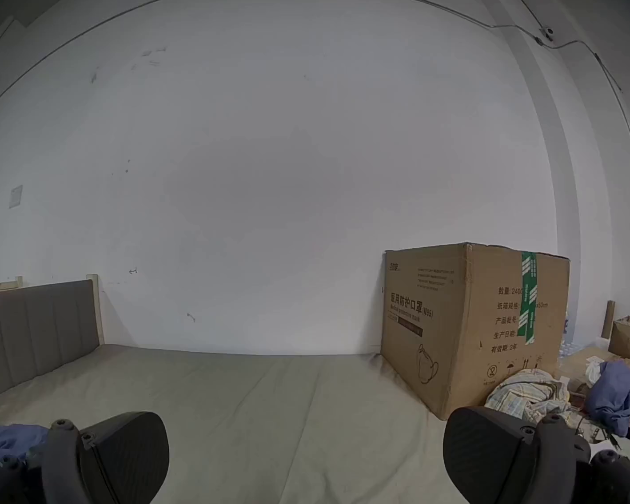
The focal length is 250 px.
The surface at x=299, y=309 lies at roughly 1136mm from the camera.
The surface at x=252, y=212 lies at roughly 1138mm from the camera.
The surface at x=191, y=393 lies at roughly 664mm from the camera.
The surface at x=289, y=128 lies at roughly 1170mm from the camera.
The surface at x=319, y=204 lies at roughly 1165mm from the camera.
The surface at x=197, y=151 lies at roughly 1129mm from the camera.
